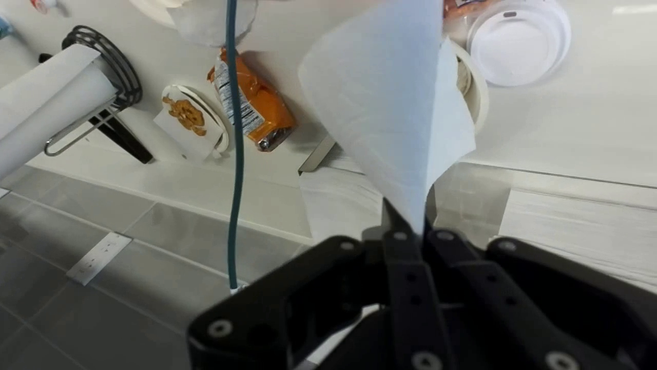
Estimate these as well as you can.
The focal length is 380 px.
As seen in the photo, which lies farther from the camera: the surface at (589, 75) or the surface at (95, 208)?

surface at (95, 208)

When you look at this photo, can you tell me which of the two, the surface at (499, 282) or the surface at (468, 32), is positioned farther away from the camera that took it?

surface at (468, 32)

how far is the surface at (605, 291) from the surface at (592, 36) in real life
Give it in centimeters. A rough figure will do. Number only.

33

So how far is the surface at (493, 140) from the surface at (499, 282) in centimeters? A rough figure will do. Number only.

40

Looking at this photo, what's the depth of the surface at (592, 36) in centimeters? A rough figure will do. Number only.

33

Distance between the surface at (468, 32) and the surface at (95, 208) please
Give it in centimeters. A rough figure will do. Number only.

88

In terms of distance from the camera, does the surface at (605, 291) exceed the surface at (493, 140)?

no

